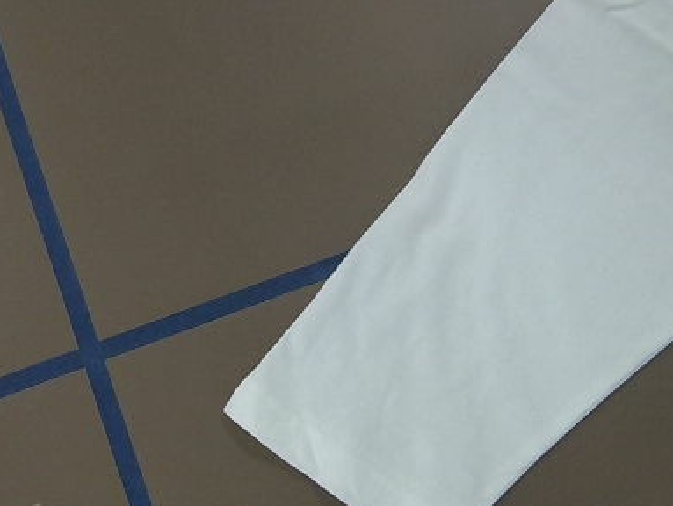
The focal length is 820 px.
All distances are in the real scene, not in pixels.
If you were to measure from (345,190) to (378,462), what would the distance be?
0.138 meters

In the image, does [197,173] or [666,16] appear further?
[666,16]

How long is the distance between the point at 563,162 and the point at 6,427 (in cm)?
30.8

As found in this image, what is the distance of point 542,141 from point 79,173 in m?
0.239

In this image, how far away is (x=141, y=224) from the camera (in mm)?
414

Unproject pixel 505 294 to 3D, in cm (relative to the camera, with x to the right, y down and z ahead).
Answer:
(8.5, 2.1, 41.0)

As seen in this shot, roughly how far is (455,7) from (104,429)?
0.286 m

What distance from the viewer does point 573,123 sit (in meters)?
0.435

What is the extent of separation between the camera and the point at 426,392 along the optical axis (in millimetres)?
396

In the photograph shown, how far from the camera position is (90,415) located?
15.35 inches

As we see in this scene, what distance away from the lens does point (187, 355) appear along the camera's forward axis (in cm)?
39.9

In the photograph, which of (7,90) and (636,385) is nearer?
(636,385)

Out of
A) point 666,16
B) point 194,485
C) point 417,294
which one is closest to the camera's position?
point 194,485

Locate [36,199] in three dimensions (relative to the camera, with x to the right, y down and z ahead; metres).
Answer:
(-0.152, -0.027, 0.416)

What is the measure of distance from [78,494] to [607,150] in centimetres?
31.7

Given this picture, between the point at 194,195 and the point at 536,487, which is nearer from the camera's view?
the point at 536,487

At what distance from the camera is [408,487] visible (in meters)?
0.384

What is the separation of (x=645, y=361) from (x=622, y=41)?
17.3 cm

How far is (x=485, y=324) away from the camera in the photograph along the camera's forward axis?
406 mm

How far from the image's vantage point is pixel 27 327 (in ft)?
1.311

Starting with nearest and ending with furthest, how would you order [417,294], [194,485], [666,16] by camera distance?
[194,485] → [417,294] → [666,16]

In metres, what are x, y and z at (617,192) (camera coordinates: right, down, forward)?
(0.146, -0.031, 0.426)

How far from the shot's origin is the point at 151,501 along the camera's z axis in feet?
1.250
